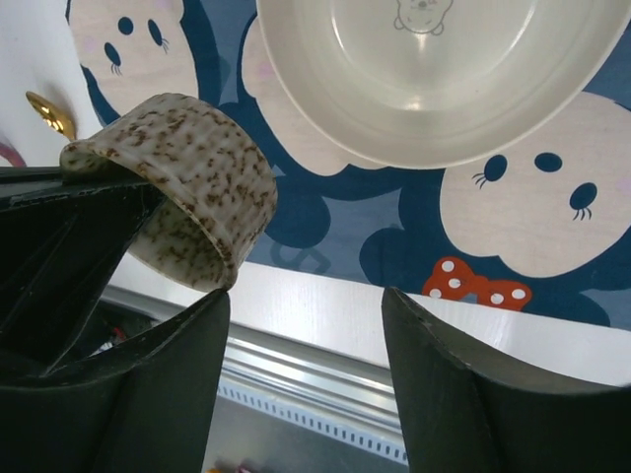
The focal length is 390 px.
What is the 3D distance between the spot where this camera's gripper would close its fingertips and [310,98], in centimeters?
16.4

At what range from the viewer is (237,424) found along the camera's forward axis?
0.58 meters

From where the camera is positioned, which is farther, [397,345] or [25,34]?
[25,34]

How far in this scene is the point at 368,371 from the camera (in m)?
0.41

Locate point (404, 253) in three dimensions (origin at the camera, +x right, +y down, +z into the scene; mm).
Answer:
(74, 11, 319)

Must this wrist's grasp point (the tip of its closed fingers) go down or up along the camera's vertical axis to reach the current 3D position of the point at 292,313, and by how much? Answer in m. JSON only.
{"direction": "down", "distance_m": 0.059}

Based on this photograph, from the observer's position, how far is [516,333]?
31.8 cm

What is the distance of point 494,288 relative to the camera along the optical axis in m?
0.30

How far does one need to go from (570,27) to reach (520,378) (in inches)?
8.47

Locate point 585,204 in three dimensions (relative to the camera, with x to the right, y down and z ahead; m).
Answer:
(0.175, -0.023, 0.248)

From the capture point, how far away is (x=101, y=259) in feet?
0.48

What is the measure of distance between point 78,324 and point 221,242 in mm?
68

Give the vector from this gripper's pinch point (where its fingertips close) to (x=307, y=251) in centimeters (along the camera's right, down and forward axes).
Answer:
(-0.4, -0.9, 21.0)

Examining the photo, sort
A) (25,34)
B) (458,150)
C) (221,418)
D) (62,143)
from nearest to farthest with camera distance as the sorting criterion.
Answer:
(458,150) → (25,34) → (62,143) → (221,418)

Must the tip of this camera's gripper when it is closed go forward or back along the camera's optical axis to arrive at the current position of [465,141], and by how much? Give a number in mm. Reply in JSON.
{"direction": "forward", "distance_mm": 93}

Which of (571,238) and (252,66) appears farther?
(252,66)

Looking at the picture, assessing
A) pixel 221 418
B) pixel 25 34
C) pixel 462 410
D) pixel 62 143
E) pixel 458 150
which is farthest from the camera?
pixel 221 418

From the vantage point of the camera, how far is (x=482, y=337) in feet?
1.09

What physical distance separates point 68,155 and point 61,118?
337 mm

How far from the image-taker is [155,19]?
30.0 cm

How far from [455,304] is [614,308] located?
10.9 cm

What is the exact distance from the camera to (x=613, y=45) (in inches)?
7.24

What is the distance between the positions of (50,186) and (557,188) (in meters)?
0.28

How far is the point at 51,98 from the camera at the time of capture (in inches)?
15.38

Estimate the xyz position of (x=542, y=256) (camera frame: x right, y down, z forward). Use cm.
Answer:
(16.3, 1.2, 27.5)

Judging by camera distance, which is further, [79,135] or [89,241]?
[79,135]

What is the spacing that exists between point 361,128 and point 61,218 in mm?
193
